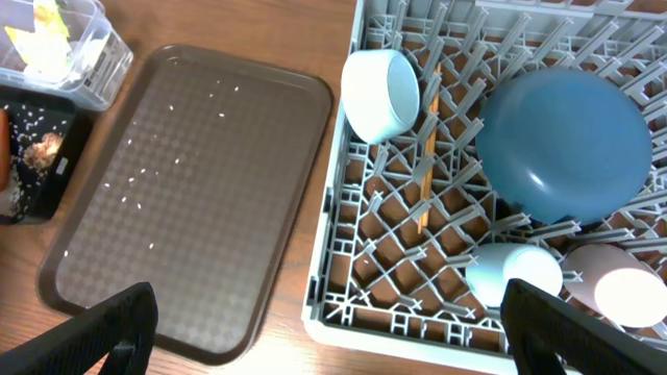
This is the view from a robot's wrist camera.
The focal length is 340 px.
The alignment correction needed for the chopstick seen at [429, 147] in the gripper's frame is 5.1 in right and 2.7 in down.
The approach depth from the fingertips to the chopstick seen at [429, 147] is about 14.2 in.
